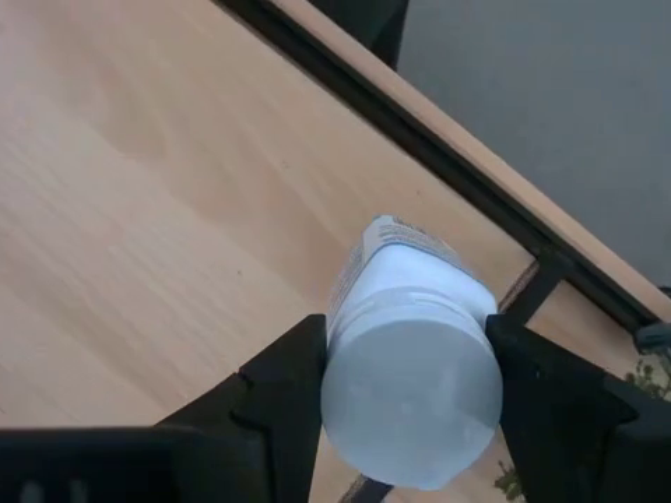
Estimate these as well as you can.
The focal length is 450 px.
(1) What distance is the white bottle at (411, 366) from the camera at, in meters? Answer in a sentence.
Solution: In camera coordinates, the white bottle at (411, 366) has a depth of 0.086 m.
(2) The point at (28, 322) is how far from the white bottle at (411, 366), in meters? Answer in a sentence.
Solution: Taking depth into account, the white bottle at (411, 366) and the point at (28, 322) are 0.211 m apart.
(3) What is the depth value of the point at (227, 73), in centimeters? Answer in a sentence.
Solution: The estimated depth of the point at (227, 73) from the camera is 21.2 cm.
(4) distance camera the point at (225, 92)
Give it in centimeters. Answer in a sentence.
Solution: The z-distance from the camera to the point at (225, 92) is 21.3 cm.
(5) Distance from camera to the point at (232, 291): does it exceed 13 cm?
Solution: Yes.
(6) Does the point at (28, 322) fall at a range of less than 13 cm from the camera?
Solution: No.
